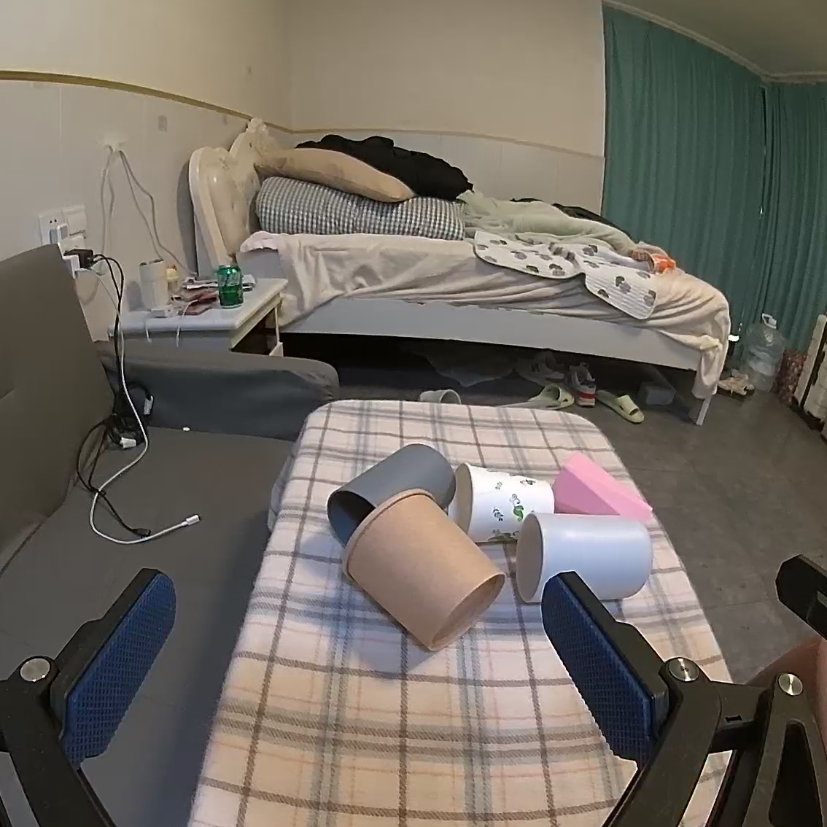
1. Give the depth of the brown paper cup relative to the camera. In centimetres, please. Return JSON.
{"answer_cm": 28.4}
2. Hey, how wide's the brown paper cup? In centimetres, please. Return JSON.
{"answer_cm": 7.4}
